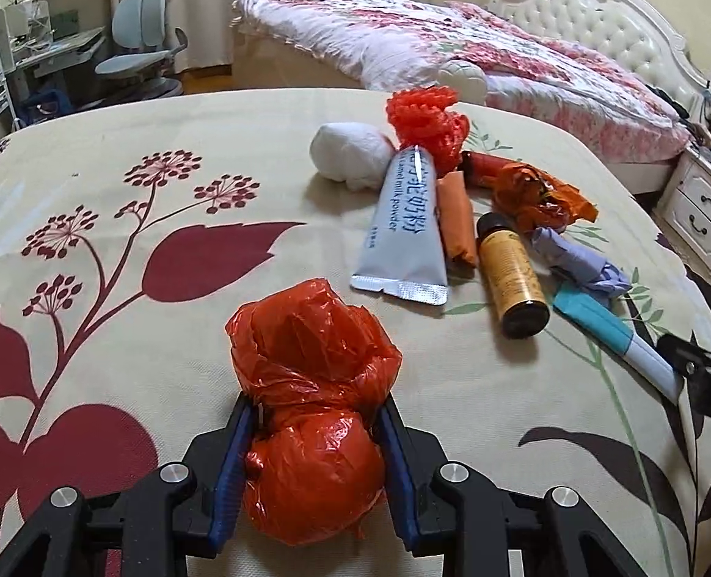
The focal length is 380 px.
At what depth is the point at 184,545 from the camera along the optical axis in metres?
0.055

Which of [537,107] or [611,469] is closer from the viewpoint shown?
[611,469]

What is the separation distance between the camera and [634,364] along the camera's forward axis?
156mm

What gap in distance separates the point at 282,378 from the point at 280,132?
0.233 metres

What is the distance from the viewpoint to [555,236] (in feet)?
0.576

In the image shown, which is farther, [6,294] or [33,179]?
[33,179]

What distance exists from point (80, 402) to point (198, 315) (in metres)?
0.063

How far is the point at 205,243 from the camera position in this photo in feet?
0.591

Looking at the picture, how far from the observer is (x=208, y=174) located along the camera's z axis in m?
0.226

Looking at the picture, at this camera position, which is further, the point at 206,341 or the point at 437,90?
the point at 437,90

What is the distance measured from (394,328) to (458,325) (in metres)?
0.029

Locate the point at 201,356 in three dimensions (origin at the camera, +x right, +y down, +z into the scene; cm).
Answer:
(-6.0, 2.6, 13.6)

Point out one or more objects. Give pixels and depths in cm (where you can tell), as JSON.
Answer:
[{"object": "lilac wad", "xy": [584, 267], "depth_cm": 17.7}, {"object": "brown bottle", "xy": [511, 276], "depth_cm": 16.0}, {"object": "teal-and-white tube", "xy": [615, 343], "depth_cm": 16.0}, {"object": "orange wrapper", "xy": [535, 193], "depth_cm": 19.6}, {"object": "red net", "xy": [426, 120]}, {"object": "crumpled red plastic bag", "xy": [309, 398], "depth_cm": 9.8}]

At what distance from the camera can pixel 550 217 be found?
0.635ft

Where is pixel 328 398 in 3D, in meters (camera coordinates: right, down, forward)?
(-0.007, 0.029, 0.098)

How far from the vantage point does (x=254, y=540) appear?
94mm

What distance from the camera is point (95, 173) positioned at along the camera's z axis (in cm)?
22.5

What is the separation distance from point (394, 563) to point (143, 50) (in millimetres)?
2624
